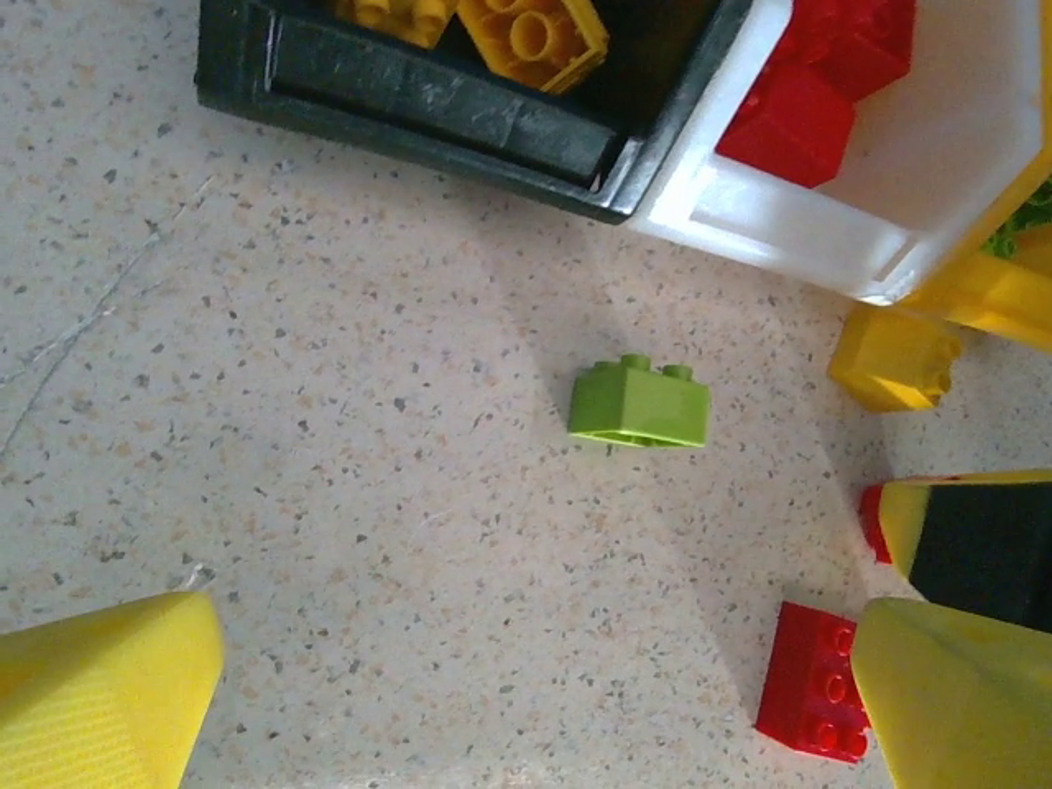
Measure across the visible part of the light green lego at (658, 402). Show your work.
True size ~ 4.3 cm
Endpoints: (573, 392), (708, 409)
Size in pixels = sqrt((708 - 573)**2 + (409 - 392)**2) = 136 px
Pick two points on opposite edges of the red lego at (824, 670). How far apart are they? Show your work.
True size ~ 4.8 cm
Endpoints: (807, 754), (836, 616)
Size in pixels = sqrt((836 - 807)**2 + (754 - 616)**2) = 141 px
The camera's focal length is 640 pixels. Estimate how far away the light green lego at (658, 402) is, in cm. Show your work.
Depth = focal length * true size / size in pixels = 640 * 4.3 / 136 = 20.2 cm
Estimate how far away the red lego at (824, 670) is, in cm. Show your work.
Depth = focal length * true size / size in pixels = 640 * 4.8 / 141 = 21.8 cm
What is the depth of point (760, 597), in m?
0.239
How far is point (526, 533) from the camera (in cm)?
20.2
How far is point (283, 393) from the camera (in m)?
0.176
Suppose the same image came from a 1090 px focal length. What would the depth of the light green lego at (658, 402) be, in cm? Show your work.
Depth = focal length * true size / size in pixels = 1090 * 4.3 / 136 = 34.5 cm
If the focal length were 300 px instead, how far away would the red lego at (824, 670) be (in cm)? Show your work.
Depth = focal length * true size / size in pixels = 300 * 4.8 / 141 = 10.2 cm
